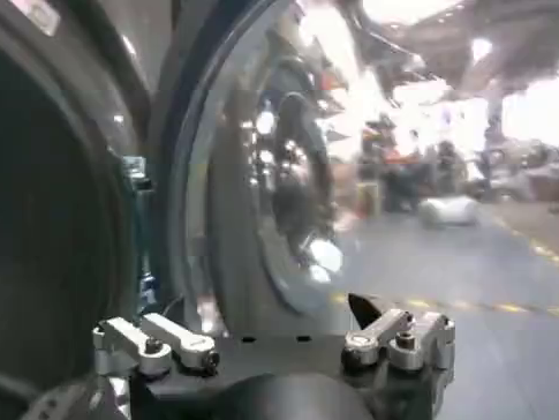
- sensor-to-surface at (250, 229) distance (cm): 63
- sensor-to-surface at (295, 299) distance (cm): 79
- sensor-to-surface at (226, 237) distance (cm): 60
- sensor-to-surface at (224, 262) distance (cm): 60
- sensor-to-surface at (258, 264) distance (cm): 66
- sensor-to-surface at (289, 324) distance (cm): 78
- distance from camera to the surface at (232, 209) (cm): 61
